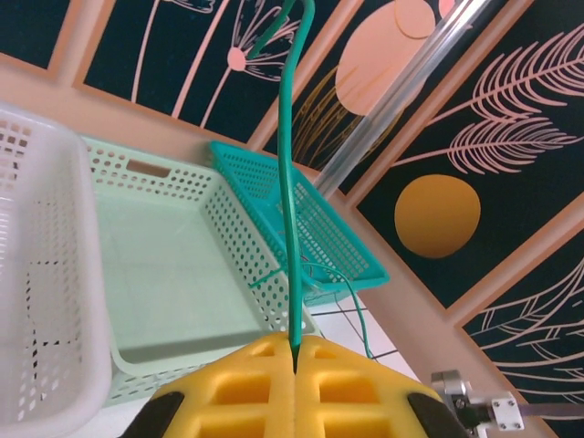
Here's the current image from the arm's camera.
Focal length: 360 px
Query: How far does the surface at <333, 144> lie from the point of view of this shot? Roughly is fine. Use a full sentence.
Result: Seen from the camera, the surface at <333, 144> lies at a depth of 86 centimeters.
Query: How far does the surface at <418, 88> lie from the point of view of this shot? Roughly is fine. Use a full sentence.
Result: Seen from the camera, the surface at <418, 88> lies at a depth of 81 centimeters.
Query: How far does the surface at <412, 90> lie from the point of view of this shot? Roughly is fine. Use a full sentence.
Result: Seen from the camera, the surface at <412, 90> lies at a depth of 81 centimeters.
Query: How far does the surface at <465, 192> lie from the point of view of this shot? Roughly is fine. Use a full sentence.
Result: Seen from the camera, the surface at <465, 192> lies at a depth of 72 centimeters.
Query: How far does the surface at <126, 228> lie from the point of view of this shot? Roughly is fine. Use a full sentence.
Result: Seen from the camera, the surface at <126, 228> lies at a depth of 50 centimeters.
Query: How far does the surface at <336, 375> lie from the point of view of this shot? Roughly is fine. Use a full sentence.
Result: Seen from the camera, the surface at <336, 375> lies at a depth of 7 centimeters.
